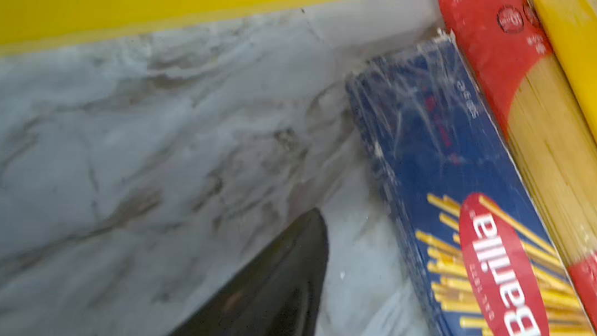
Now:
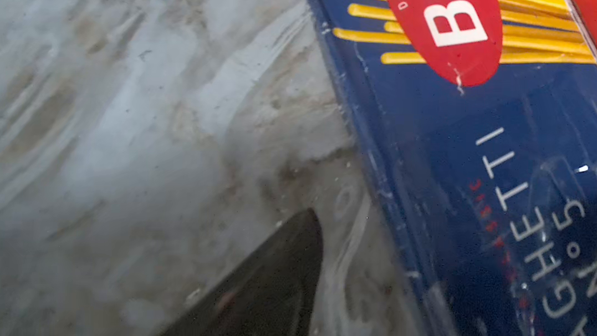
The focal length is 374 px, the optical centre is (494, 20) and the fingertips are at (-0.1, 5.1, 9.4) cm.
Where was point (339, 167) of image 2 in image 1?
out of view
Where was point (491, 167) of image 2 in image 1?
out of view
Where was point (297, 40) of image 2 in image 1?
[397, 324]
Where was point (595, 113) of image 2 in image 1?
out of view
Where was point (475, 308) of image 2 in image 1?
out of view
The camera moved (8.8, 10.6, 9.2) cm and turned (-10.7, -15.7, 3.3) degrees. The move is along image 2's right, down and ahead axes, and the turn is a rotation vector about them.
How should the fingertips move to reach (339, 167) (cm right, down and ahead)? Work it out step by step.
Match in image 1: out of view, so can't triangulate
Depth ~ 12.6 cm
Right of the camera ~ -5.2 cm
Down from the camera ~ 4.6 cm
Offset = (right, down, depth) - fingertips = (-5.2, 4.6, 12.6) - (-0.1, 5.1, 9.4) = (-5.1, -0.5, 3.2) cm
Between the fingers? no
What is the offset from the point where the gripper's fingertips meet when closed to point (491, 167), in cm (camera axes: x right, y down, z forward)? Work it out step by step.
Match in image 1: out of view, so can't triangulate
Depth ~ 9.8 cm
Right of the camera ~ -0.1 cm
Down from the camera ~ 3.6 cm
Offset = (right, down, depth) - fingertips = (-0.1, 3.6, 9.8) - (-0.1, 5.1, 9.4) = (0.0, -1.5, 0.4) cm
Between the fingers? maybe
